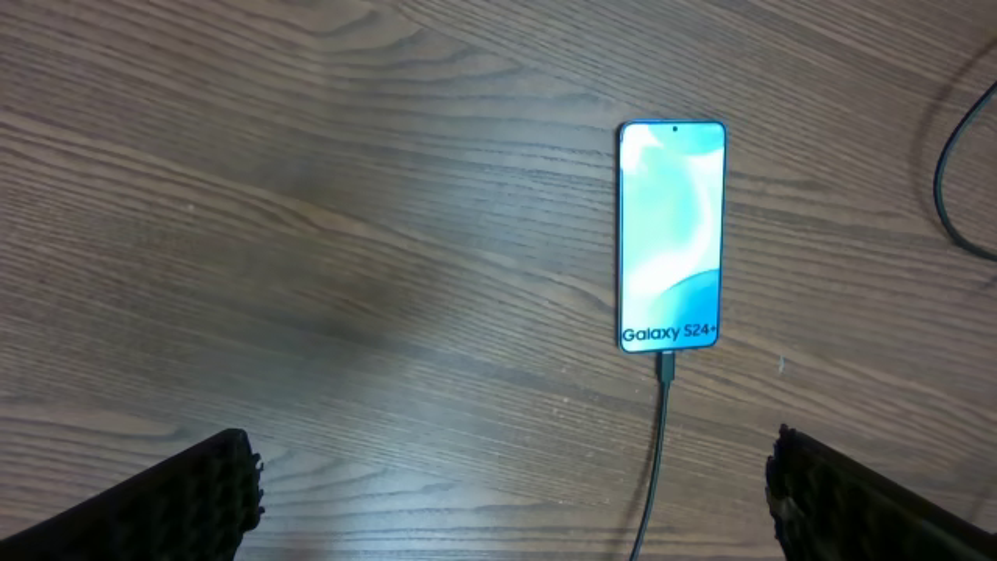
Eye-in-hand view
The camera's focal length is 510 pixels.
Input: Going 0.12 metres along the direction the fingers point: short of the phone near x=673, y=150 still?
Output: yes
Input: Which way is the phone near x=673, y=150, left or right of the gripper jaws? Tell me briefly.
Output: The lateral correction needed for the phone near x=673, y=150 is to the right.
